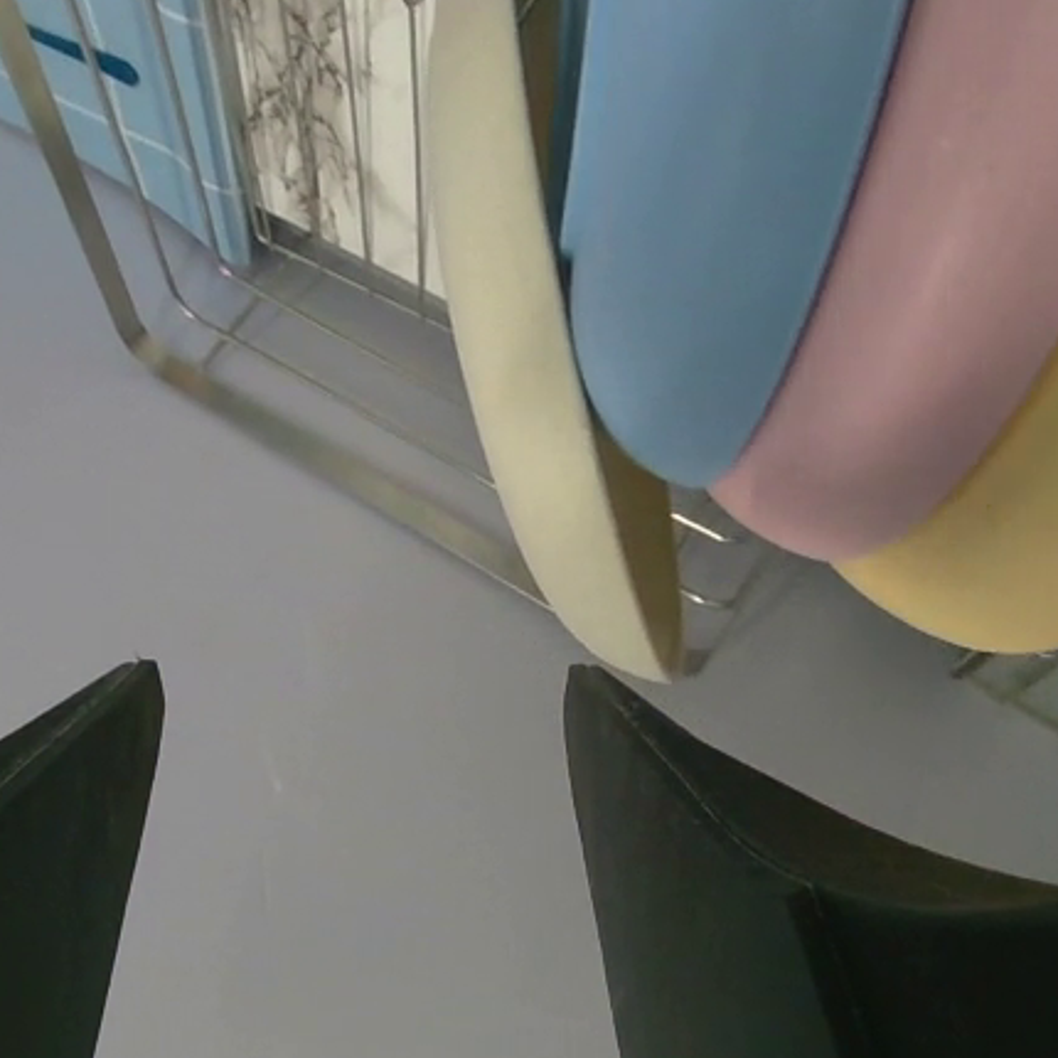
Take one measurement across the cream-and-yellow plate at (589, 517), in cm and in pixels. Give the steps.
Physical span ≈ 15.3 cm
Edge pixels: (439, 2), (635, 675)
Apparent span = √((635 − 439)² + (675 − 2)²) = 701 px
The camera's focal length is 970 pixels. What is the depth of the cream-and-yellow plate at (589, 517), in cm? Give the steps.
Distance = focal length × physical span / apparent span = 970 × 15.3 / 701 = 21.2 cm
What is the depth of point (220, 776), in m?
0.373
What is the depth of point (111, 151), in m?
0.515
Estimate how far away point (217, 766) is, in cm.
37.5
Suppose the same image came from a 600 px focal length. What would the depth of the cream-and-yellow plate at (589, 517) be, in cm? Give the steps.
Distance = focal length × physical span / apparent span = 600 × 15.3 / 701 = 13.1 cm
